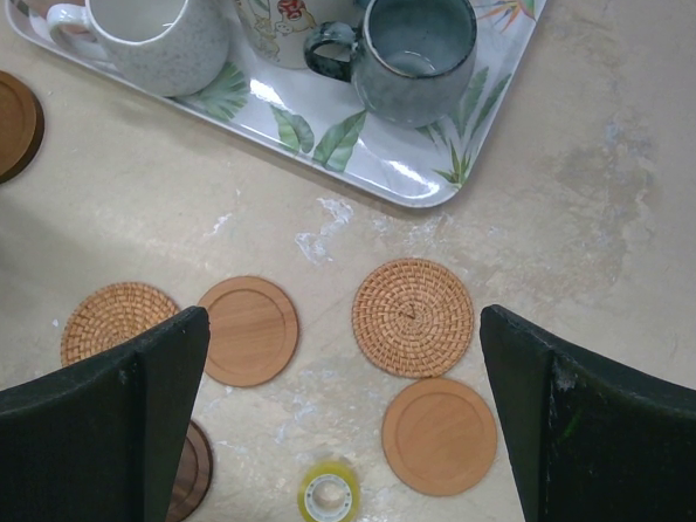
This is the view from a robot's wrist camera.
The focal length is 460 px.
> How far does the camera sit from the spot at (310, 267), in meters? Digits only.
0.389
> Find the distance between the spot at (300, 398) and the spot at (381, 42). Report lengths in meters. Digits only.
0.295
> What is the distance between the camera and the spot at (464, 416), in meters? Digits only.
0.362
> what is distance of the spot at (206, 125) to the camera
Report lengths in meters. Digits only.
0.410
